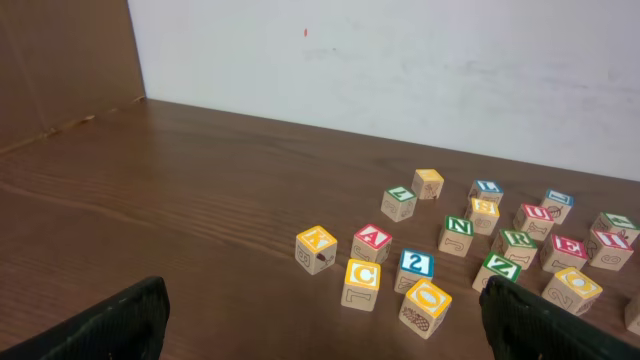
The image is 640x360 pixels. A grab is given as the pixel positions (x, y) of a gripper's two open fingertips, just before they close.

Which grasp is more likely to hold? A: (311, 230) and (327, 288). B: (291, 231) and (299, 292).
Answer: A

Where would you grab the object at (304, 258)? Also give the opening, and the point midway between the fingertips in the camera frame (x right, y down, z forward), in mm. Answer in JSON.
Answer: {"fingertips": [[290, 240], [319, 285]], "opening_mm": 66, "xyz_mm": [-19, 80, 321]}

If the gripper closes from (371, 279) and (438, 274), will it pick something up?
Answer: No

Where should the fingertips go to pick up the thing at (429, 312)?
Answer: [[385, 321], [460, 314]]

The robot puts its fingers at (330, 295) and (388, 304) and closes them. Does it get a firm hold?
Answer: Yes

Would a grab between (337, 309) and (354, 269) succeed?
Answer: Yes

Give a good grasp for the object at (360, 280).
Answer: [[332, 284], [387, 297]]

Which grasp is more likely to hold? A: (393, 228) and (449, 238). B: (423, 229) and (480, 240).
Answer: B

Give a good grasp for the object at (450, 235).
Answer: [[428, 235], [477, 247]]

